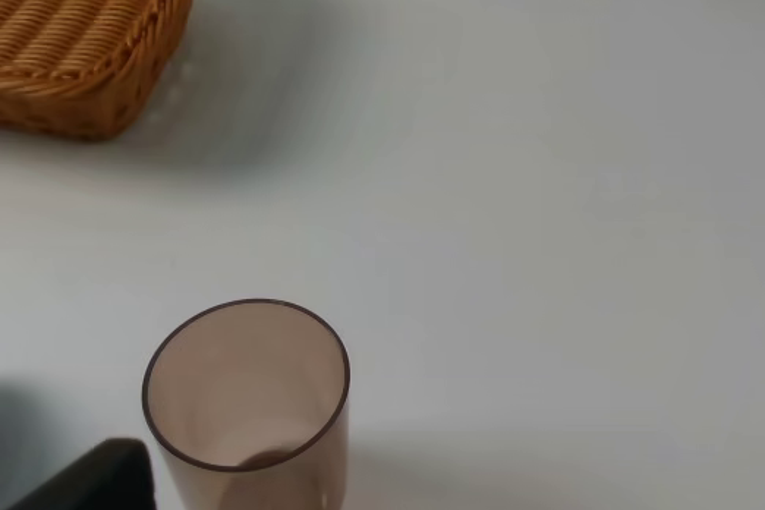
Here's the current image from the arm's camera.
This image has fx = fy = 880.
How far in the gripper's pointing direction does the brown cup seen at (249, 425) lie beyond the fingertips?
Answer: 22.6 cm
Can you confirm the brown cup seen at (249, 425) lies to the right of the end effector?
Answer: no
